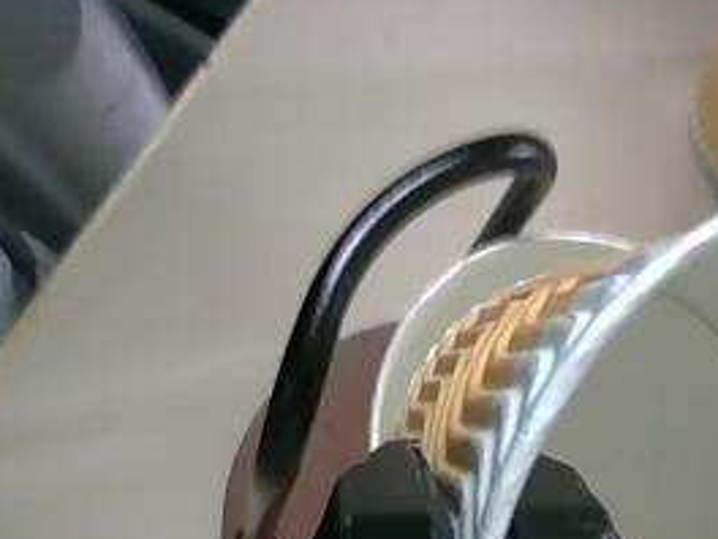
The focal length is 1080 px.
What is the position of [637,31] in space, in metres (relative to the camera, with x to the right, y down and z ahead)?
(0.080, -0.068, 0.320)

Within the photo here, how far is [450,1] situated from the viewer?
12.43 inches

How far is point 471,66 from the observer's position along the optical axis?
1.014 feet

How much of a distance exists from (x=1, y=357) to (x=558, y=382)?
0.695 ft

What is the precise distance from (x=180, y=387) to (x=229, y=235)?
0.043 meters

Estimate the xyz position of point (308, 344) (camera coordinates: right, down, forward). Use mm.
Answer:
(-7, 11, 152)

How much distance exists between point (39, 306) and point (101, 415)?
0.032m

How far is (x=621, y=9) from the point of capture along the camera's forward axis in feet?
1.055

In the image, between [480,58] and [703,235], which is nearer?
[703,235]

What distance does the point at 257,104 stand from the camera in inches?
11.65

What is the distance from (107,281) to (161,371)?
2.7cm

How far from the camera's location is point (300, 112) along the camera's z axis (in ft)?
0.975

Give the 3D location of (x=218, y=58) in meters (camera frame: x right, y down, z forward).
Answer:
(-0.039, -0.057, 0.300)

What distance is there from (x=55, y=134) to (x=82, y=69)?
29 mm

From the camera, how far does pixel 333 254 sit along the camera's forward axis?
15.1 cm

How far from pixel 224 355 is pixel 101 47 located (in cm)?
23.6

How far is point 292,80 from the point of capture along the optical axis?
0.300 m

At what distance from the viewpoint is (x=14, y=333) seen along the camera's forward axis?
26.3cm

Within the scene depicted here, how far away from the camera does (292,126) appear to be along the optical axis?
0.295 m
